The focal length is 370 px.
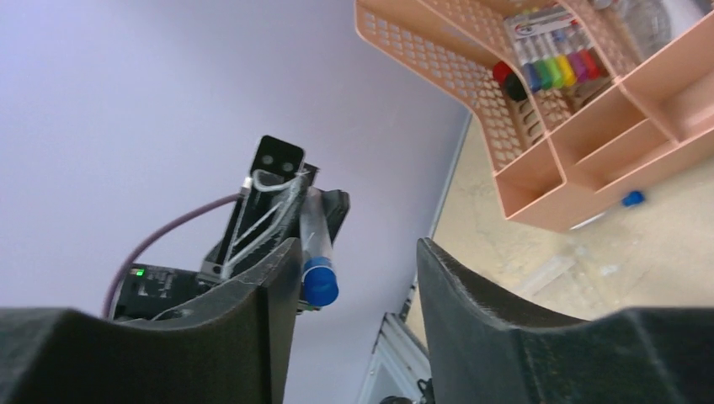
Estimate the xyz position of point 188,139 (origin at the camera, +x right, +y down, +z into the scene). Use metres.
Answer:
(-0.275, -0.108, 0.570)

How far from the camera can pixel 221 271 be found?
8.42 inches

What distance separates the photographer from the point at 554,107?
44.0 cm

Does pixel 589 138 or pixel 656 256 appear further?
pixel 589 138

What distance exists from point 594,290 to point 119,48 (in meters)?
0.689

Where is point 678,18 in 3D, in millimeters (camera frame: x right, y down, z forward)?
(298, -180, 343)

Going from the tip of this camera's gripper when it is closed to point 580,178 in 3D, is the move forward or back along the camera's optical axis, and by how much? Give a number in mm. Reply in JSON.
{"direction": "forward", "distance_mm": 224}

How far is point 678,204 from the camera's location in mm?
345

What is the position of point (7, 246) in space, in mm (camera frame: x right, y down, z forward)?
(-513, 55, 520)

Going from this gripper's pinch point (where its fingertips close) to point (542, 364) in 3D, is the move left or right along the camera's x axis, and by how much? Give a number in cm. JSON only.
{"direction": "right", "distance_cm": 2.7}

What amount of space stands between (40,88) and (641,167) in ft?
2.391

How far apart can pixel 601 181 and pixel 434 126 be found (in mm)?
365

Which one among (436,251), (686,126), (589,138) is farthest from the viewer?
(589,138)

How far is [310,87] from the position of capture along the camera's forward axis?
2.018 ft

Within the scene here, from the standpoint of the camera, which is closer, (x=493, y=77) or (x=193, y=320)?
(x=193, y=320)

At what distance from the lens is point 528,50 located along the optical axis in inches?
17.64

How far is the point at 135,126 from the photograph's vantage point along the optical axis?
1.774 feet

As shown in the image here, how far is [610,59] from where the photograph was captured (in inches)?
14.06

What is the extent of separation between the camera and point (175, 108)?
0.554m

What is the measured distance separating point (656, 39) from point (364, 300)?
0.607 metres

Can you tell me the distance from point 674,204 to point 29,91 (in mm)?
780

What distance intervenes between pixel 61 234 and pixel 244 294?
619 millimetres

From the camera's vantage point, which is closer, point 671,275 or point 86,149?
point 671,275

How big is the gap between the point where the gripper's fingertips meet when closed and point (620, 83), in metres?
0.322

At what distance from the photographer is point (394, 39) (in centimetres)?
50.9

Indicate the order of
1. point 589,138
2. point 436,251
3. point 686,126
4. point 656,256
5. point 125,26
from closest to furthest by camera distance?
1. point 436,251
2. point 686,126
3. point 656,256
4. point 589,138
5. point 125,26

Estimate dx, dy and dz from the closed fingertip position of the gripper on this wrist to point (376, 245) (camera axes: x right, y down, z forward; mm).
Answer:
(27, 59, 582)
